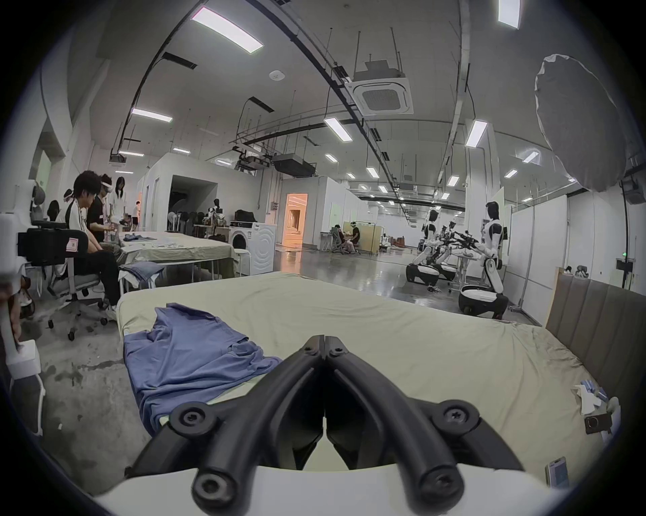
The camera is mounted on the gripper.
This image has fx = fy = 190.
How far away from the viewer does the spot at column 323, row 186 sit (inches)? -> 294.0in
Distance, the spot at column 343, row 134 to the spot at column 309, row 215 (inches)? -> 161.3in
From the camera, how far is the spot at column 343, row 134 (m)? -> 4.258m
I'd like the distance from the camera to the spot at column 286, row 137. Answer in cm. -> 730.6cm
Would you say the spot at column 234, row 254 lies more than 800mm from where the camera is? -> Yes
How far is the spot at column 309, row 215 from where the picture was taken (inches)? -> 313.2in
